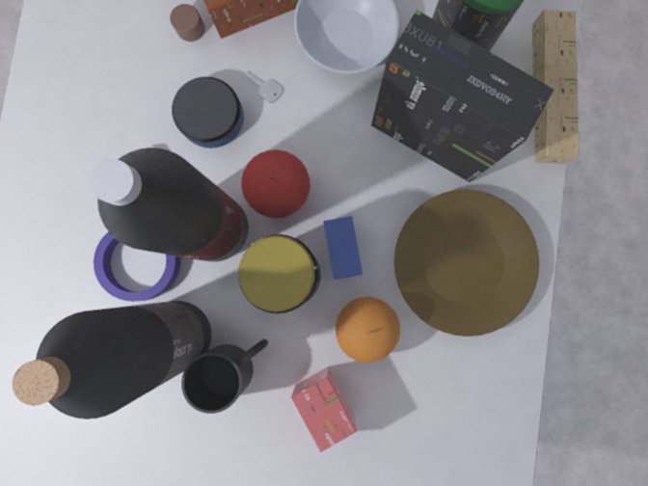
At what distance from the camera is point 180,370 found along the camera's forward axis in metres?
0.571

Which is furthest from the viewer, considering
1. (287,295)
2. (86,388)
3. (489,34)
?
(489,34)

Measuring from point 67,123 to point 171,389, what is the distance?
0.365m

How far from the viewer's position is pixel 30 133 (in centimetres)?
69.3

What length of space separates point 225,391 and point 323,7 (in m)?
0.516

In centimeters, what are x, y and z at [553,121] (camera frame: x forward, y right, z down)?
(64.1, 29.4, -15.5)

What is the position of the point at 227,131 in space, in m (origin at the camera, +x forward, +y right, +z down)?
(0.654, -0.120, -0.139)

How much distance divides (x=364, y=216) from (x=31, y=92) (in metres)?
0.460

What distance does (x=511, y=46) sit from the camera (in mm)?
691

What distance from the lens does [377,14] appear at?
68.4cm

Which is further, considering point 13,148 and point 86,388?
point 13,148

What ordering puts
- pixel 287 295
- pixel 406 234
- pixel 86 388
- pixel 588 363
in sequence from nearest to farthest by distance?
pixel 86 388 < pixel 287 295 < pixel 406 234 < pixel 588 363

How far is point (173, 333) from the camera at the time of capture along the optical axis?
52.1 cm

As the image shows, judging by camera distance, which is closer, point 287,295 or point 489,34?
point 287,295

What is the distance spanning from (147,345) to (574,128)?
55.8cm

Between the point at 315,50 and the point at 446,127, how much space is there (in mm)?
233

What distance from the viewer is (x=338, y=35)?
69.2cm

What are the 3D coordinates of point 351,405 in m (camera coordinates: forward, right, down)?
(0.658, 0.036, 0.207)

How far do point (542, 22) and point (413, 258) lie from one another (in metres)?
0.352

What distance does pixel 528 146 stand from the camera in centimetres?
68.0

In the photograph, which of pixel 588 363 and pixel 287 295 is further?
pixel 588 363

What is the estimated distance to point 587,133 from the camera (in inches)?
62.16

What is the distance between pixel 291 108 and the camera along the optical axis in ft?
2.262
